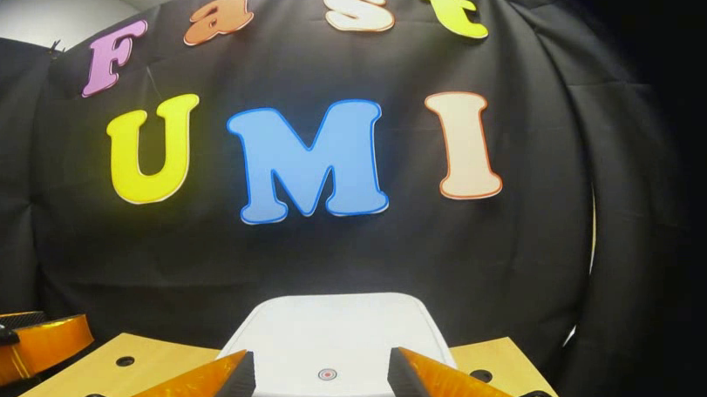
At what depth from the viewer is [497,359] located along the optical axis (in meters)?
0.502

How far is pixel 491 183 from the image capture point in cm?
62.4

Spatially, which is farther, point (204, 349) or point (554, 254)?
point (554, 254)

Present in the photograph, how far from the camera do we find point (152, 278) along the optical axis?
22.06 inches

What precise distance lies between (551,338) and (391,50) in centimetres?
103.7

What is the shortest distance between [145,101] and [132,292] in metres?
0.598

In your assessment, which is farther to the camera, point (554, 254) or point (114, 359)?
point (554, 254)

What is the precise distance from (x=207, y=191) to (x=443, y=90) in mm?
621

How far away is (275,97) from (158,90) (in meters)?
0.324

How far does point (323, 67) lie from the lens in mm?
599

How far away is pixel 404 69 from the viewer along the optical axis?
2.006 ft

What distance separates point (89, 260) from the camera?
0.526 m

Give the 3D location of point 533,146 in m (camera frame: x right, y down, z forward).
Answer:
(0.481, -0.176, 0.625)

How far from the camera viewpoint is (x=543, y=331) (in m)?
0.610

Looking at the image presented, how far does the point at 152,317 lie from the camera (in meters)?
0.560

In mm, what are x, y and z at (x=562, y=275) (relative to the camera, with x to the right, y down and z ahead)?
(619, 218, 613)

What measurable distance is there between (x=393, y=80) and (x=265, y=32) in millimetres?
363

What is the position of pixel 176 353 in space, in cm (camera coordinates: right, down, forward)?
(-44.2, 43.0, 48.9)

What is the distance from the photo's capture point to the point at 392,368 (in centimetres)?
13.0

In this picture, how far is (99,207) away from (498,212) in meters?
1.048
